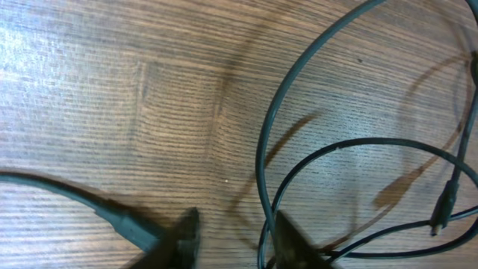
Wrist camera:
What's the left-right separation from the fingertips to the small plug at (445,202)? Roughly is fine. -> Right 5 inches
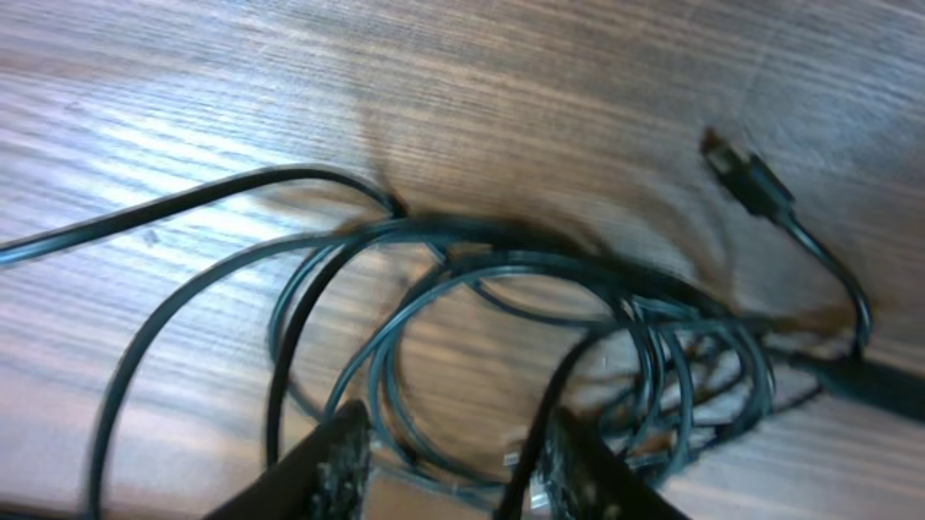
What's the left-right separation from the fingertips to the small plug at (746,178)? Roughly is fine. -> Right 3 inches
